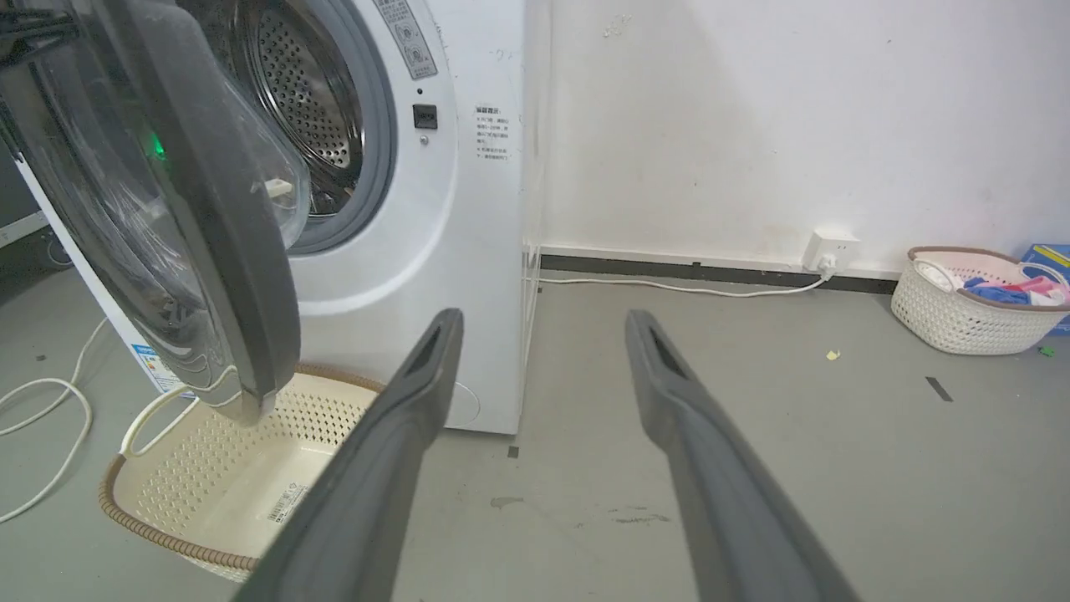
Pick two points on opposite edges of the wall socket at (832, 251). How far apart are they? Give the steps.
Real span ≈ 11.3 cm
Endpoints: (806, 248), (855, 255)
Apparent span = √((855 − 806)² + (255 − 248)²) = 49 px
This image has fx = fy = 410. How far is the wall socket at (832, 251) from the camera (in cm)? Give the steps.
Depth = focal length × real span / apparent span = 410 × 11.3 / 49 = 94.6 cm
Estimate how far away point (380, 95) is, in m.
0.385
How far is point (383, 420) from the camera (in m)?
0.074
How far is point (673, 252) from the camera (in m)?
1.019
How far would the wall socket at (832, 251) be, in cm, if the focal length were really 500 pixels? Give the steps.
Depth = focal length × real span / apparent span = 500 × 11.3 / 49 = 115.3 cm
